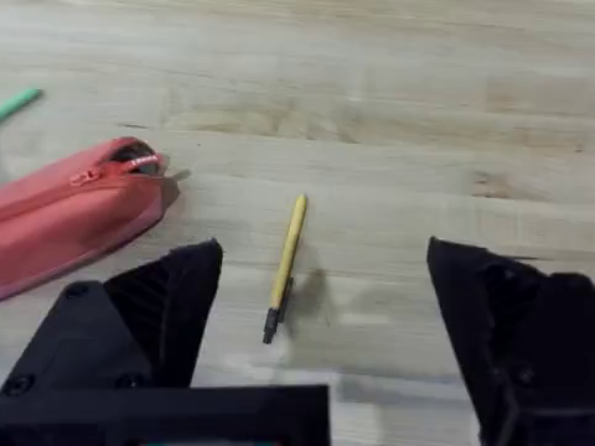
Q: Taking depth into account, what's the distance between pixel <389, 82> and pixel <355, 157>? Give it in cm.
A: 9.2
Q: Pixel <170, 136> is how far from the camera? Give it in cm.
A: 47.6
Q: What is the distance between the camera and pixel <523, 27>? Give it in cm.
A: 47.2
Q: For this image, determine the depth of pixel <282, 79>. Give it in cm.
A: 48.0
